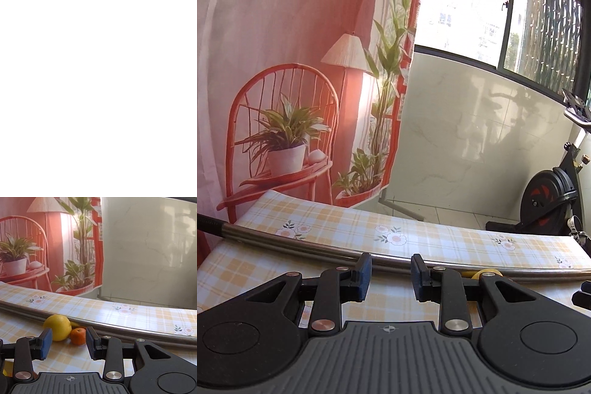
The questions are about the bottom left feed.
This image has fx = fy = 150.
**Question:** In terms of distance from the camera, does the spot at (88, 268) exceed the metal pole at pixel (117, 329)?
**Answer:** Yes

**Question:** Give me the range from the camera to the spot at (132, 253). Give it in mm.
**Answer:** 1309

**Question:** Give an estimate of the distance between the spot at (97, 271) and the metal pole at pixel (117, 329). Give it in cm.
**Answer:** 97.0

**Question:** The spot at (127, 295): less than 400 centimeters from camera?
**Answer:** Yes

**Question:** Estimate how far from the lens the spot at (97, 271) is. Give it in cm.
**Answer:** 125.0

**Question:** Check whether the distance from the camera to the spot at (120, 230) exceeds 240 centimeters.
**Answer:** No

